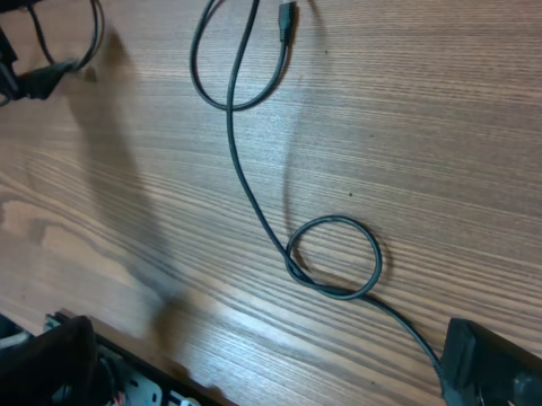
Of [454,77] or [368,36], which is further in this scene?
[368,36]

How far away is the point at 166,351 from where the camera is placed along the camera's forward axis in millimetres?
445

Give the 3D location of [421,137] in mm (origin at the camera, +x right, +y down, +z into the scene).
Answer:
(129, -57, 310)

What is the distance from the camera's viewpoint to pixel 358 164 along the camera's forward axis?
1.103 feet

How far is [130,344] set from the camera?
47.4cm

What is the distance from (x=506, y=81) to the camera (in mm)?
281

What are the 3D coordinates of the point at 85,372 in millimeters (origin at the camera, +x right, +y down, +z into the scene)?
(-46, 42, 90)

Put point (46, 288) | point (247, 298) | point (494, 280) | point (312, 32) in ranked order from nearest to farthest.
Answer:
point (494, 280), point (312, 32), point (247, 298), point (46, 288)

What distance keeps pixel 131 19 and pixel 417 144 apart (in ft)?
1.329

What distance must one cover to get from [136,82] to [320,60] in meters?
0.255

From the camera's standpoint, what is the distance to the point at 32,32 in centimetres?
59.6

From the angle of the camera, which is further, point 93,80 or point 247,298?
point 93,80

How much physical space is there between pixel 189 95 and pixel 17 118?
371mm

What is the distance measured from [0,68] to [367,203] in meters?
0.436

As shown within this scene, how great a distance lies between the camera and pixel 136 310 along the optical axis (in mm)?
470

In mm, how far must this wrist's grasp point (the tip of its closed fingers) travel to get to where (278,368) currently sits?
308

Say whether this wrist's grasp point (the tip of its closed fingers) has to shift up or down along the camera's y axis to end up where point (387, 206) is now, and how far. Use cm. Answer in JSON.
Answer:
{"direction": "up", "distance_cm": 3.1}

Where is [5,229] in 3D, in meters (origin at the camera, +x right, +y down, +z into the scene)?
(-0.452, 0.045, 0.624)

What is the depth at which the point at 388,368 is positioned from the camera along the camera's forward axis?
12.60 inches

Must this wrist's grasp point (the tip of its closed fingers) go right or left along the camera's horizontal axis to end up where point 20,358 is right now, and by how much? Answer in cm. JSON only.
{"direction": "left", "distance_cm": 4.8}

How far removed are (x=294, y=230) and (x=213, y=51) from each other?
0.226m

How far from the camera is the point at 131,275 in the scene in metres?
0.475

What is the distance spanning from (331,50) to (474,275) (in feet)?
0.784

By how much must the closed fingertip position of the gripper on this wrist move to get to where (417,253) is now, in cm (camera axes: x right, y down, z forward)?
(12.4, 0.8, 21.6)

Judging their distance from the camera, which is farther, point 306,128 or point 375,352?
point 306,128

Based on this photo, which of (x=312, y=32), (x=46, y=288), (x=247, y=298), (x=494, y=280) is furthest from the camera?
(x=46, y=288)

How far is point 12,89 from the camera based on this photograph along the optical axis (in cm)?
44.0
